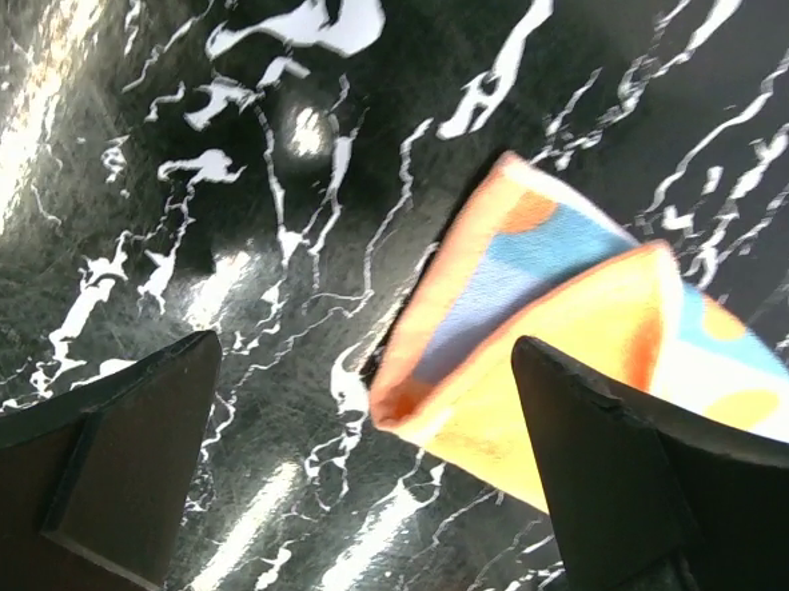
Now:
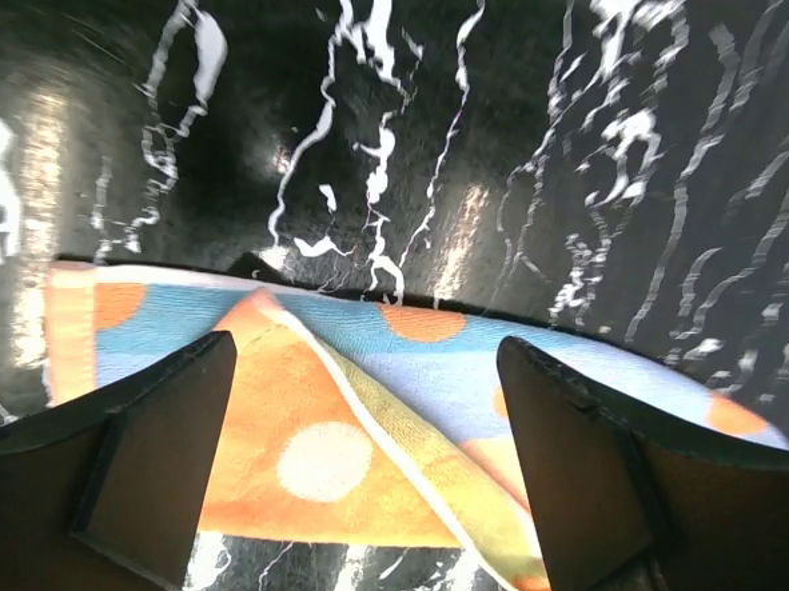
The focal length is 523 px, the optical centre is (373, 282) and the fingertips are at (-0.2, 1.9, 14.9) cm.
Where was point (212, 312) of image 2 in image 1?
[598, 249]
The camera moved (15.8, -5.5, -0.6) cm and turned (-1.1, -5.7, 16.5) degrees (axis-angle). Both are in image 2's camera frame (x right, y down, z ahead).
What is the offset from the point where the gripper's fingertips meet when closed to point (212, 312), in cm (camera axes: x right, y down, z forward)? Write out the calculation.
In image 1: (598, 249)
Lens distortion: small
Without the rotation = (598, 249) rotated by (1.1, 5.7, -16.5) degrees = (641, 164)
Shift in x = 641 - 212 = 429 px
Pixels from centre = 641 - 373 = 268 px
Depth = (focal length * move right - pixels from centre * move ahead) / shift = (523 * 15.8 - 268 * (-0.6)) / 429 = (8263.4 - (-160.8)) / 429 = 8424.2 / 429 = 19.6 cm
Right of the camera = (x - centre x) * depth / focal length = (212 - 373) * 19.6 / 523 = -6.0 cm
Down from the camera = (y - centre y) * depth / focal length = (312 - 282) * 19.6 / 523 = 1.1 cm
Offset = (right, down, depth) - fingertips = (-6.0, 1.1, 19.6) - (-0.2, 1.9, 14.9) = (-5.8, -0.8, 4.7) cm
Between the fingers? no
